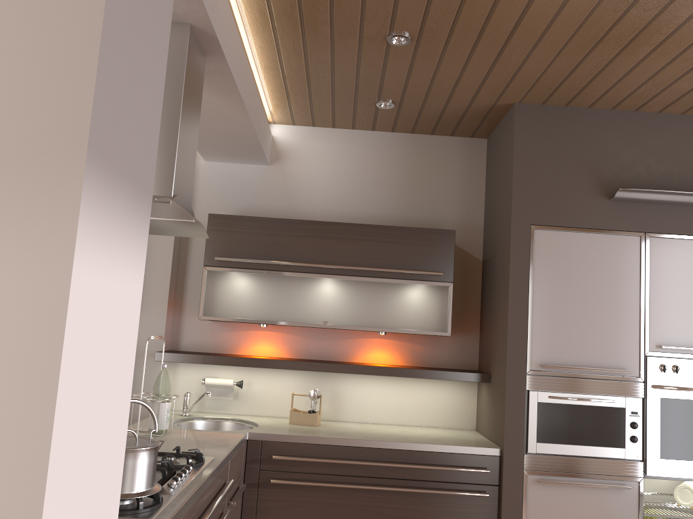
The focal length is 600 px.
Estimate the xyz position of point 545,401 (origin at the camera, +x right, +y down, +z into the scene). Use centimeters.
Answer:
(99, 71, 300)

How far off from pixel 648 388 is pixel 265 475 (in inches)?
77.3

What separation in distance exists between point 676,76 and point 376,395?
2.28 meters

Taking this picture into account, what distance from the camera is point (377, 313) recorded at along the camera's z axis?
3330mm

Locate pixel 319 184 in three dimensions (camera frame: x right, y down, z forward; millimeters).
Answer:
(-166, -469, 3727)

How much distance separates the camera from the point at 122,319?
136 cm

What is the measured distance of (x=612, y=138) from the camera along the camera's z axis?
3168 mm

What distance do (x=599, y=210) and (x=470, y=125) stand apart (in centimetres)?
91

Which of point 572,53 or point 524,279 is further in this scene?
point 524,279

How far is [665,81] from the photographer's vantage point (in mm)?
2819

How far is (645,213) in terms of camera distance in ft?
10.2

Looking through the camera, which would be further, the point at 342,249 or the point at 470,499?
the point at 342,249

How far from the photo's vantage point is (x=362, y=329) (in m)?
3.31

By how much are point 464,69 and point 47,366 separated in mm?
2344

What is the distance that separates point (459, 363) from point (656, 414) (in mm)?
1072

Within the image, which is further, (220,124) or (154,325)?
(154,325)

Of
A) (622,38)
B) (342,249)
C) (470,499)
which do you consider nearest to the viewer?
(622,38)

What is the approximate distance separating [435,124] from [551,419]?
1784mm

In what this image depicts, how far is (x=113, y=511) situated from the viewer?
139 cm

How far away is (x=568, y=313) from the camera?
3.06 metres

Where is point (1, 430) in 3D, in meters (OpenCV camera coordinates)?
(-0.61, 0.30, 1.06)

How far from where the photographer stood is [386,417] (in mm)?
3561

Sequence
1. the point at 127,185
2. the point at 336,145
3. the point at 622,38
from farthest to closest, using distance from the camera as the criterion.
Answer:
the point at 336,145 → the point at 622,38 → the point at 127,185
